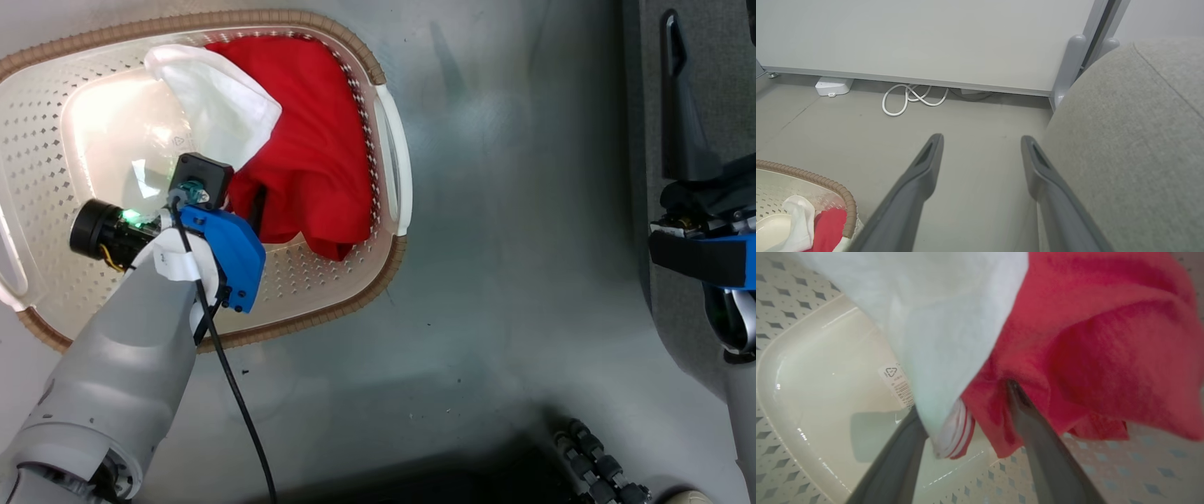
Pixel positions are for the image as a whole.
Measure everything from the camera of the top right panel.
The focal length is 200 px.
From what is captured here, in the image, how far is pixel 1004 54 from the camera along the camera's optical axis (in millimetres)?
504

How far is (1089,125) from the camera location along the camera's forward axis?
0.175 m

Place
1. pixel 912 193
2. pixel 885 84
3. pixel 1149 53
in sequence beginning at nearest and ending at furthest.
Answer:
pixel 912 193
pixel 1149 53
pixel 885 84

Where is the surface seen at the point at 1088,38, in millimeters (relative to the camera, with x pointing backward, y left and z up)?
(-458, -256, 208)

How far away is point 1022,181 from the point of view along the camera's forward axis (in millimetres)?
443

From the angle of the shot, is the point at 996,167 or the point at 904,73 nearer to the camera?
the point at 996,167

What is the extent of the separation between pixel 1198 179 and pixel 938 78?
1.840ft

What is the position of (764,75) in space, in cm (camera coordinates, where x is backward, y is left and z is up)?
(-71.0, 81.3, 18.9)

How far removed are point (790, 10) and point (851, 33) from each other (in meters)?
0.156

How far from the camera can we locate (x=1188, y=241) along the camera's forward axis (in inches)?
3.10

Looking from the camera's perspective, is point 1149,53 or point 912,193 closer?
point 912,193

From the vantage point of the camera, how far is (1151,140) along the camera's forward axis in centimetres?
11.6

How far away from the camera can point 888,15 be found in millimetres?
466

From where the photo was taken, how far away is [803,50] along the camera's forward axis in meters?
0.552

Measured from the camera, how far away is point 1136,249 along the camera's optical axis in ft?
0.323

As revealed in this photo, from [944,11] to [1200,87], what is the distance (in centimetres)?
46.5

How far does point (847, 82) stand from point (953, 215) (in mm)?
567
